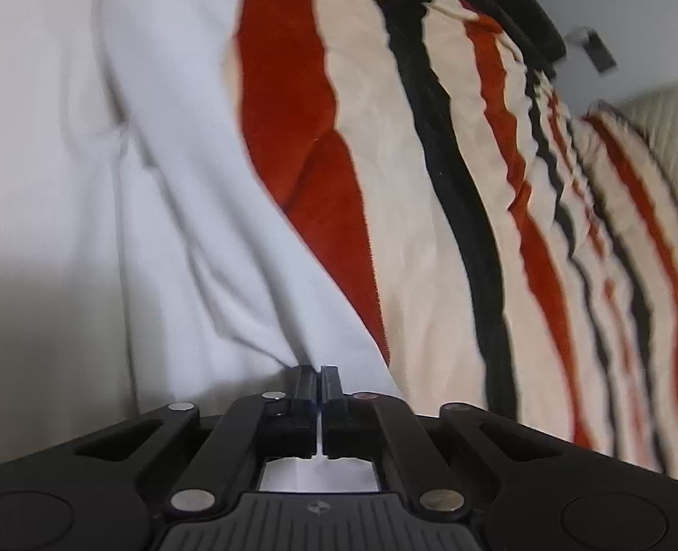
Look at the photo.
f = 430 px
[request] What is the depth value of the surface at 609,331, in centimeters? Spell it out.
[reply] Sixty-seven centimetres.
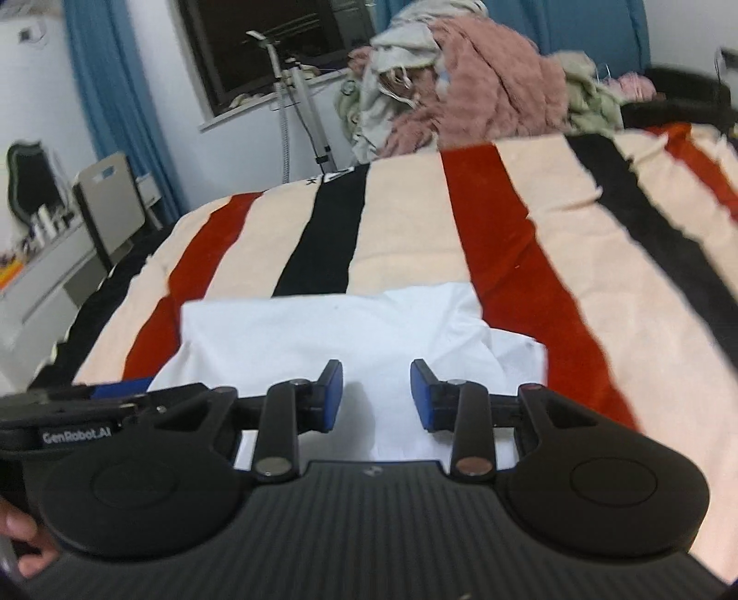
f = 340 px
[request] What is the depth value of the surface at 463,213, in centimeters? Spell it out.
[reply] Thirty-eight centimetres.
